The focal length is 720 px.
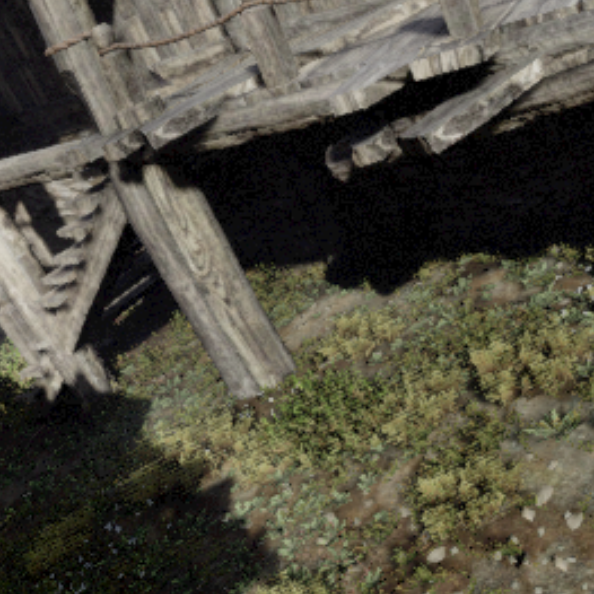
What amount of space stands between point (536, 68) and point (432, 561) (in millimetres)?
3263

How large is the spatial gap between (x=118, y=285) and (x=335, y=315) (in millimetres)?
2869

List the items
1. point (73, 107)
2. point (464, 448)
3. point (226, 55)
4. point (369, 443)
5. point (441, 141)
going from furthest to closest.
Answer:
point (73, 107)
point (226, 55)
point (369, 443)
point (464, 448)
point (441, 141)

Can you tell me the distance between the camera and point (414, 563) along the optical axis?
4733mm

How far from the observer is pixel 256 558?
557 cm

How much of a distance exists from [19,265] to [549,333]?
5.65 meters

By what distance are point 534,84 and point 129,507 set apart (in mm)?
5010

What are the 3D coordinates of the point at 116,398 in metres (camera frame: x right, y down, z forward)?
(-2.01, 1.20, 9.10)

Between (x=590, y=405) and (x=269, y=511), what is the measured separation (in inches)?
104

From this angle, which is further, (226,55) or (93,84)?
(226,55)

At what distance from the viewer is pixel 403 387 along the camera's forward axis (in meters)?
6.39

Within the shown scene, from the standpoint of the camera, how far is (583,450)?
474 cm

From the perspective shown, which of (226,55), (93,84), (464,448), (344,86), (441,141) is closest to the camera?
(441,141)

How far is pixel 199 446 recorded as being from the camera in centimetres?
678

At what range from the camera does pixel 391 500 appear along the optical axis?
533 cm

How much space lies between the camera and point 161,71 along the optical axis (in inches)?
348

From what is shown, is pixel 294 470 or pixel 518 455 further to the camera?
pixel 294 470

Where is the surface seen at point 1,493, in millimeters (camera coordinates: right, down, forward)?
(-2967, 2061, 8354)

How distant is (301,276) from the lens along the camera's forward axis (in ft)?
30.5

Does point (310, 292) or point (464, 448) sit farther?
point (310, 292)

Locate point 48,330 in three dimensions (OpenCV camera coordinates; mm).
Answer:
(-2599, 376, 8652)

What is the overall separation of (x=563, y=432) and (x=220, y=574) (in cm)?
277

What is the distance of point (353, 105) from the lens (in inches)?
183
